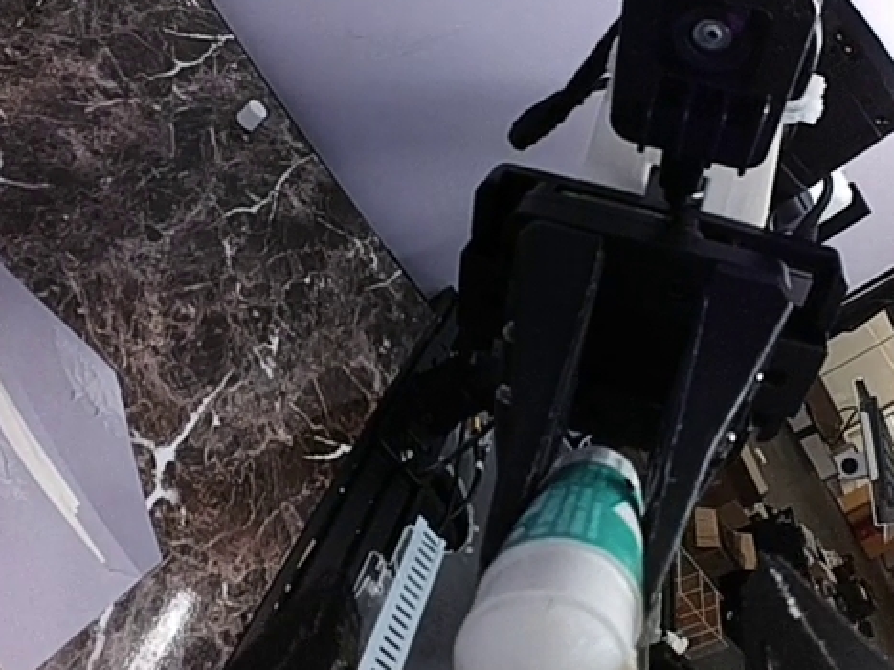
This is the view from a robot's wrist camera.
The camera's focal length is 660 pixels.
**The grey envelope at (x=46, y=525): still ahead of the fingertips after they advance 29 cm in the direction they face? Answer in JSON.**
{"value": false}

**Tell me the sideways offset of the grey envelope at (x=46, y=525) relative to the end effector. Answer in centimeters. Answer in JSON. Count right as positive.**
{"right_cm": -27.0}

